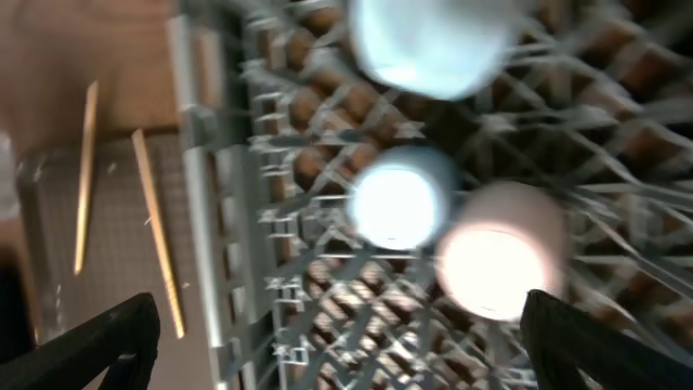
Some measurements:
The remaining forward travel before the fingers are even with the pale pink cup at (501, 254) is 8.0cm.
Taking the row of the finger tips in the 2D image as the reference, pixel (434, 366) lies below it.
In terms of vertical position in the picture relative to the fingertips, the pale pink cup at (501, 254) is further up.
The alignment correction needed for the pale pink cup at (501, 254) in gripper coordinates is 8.1cm right and 3.2cm down.
